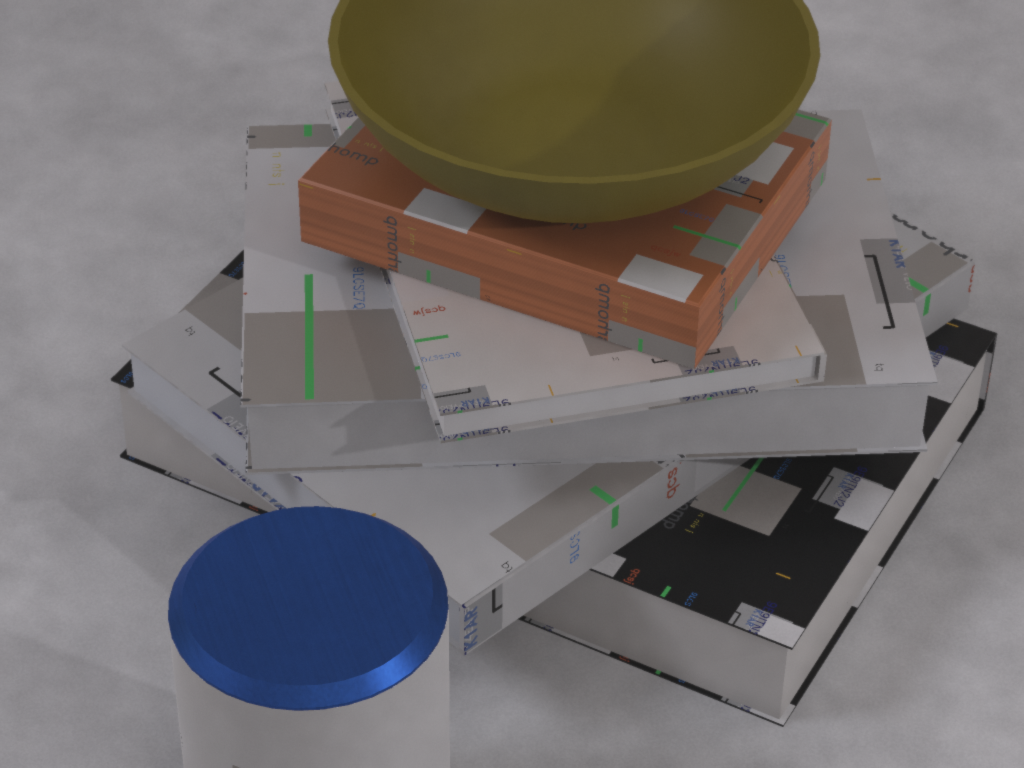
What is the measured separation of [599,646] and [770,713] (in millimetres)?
59

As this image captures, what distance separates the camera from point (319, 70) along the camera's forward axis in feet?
3.516

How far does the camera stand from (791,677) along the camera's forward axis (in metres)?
0.804

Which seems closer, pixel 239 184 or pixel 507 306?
pixel 507 306

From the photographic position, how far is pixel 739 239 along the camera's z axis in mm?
791

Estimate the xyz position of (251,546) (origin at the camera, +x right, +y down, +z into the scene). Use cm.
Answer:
(-7.0, 4.4, 70.7)

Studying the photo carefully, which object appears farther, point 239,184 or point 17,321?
point 239,184

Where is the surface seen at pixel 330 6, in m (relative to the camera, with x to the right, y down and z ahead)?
(-0.076, -0.158, 1.107)

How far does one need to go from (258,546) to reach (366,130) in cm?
17.7

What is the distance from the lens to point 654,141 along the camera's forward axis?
0.822 m

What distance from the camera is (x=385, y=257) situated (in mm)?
815

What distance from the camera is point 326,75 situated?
1.069 metres

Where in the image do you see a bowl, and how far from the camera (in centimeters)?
(575, 95), 84.0 centimeters

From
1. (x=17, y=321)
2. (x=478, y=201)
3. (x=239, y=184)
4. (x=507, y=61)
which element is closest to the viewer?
(x=478, y=201)

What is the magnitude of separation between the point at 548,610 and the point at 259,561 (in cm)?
15.3

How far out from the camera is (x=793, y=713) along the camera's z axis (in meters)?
0.811

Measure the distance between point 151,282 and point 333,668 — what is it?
1.065 ft

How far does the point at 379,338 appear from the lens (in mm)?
813
